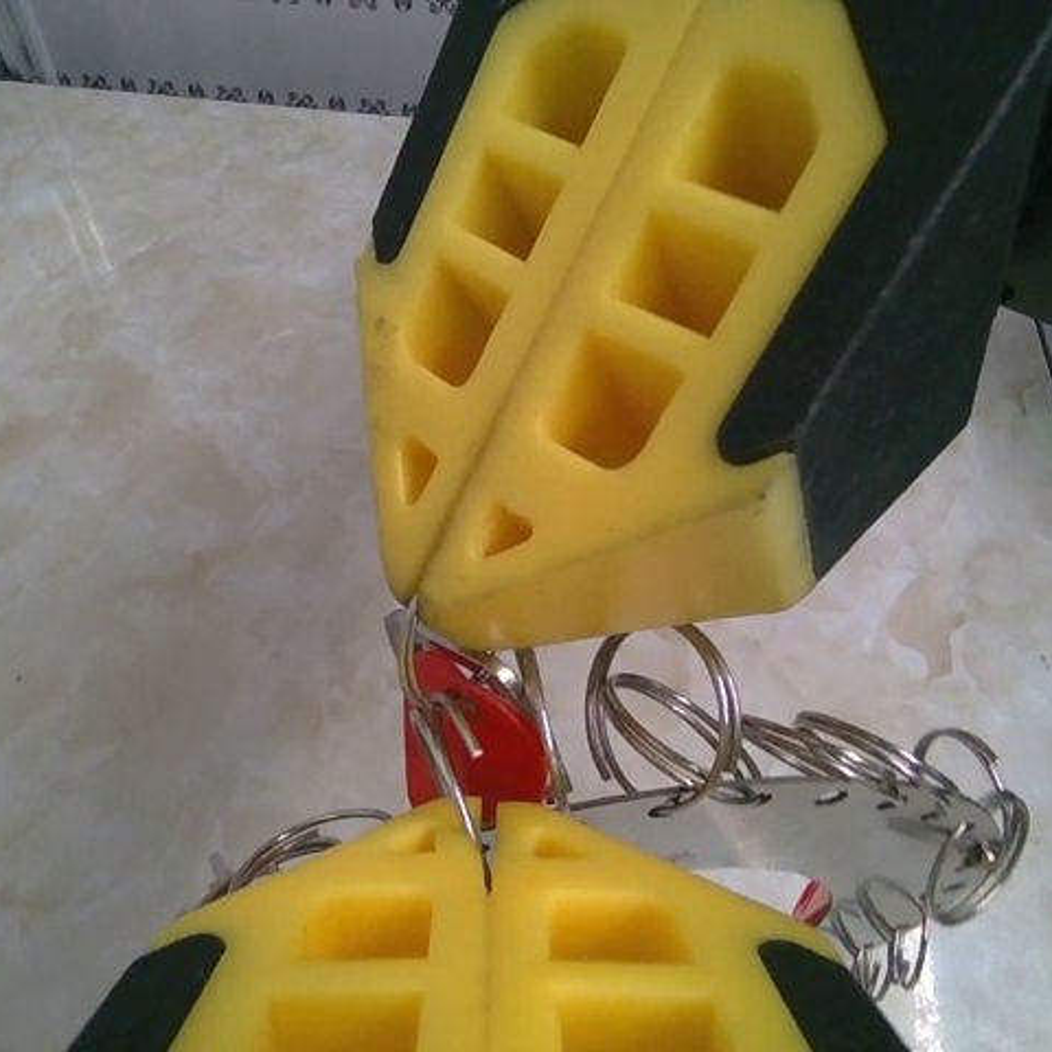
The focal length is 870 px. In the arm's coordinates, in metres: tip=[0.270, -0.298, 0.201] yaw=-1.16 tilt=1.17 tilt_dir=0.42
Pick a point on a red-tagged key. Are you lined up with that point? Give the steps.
Red-tagged key: pixel (511, 765)
Spot straight below the gripper: below the picture
Error right in the picture ≈ 0.003 m
Error up in the picture ≈ 0.012 m
Picture right, in the arm's axes = (cos(yaw), sin(yaw)) = (cos(-1.16), sin(-1.16)) = (0.399, -0.917)
Picture up, in the arm's axes = (-sin(yaw), cos(yaw)) = (0.917, 0.399)
Move = error right · picture right + error up · picture up = 0.003 · (0.399, -0.917) + 0.012 · (0.917, 0.399) = (0.012, 0.002) m
New position = tip + move = (0.270, -0.298) + (0.012, 0.002) = (0.282, -0.296) m
Length of the move = √(0.012² + 0.002²) = 0.012 m
Lined up (within 0.02 m)? 0.012 < 0.02, so yes
